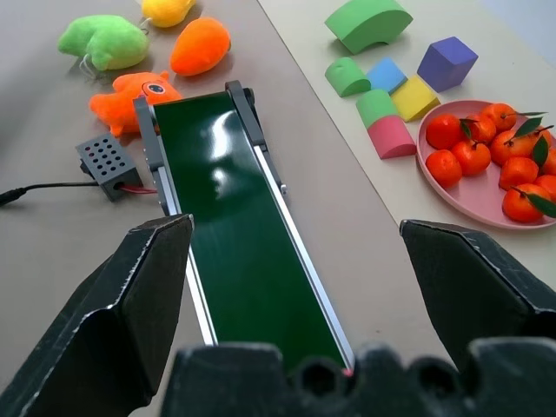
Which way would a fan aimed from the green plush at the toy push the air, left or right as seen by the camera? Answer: right
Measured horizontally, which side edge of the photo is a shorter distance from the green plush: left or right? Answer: left
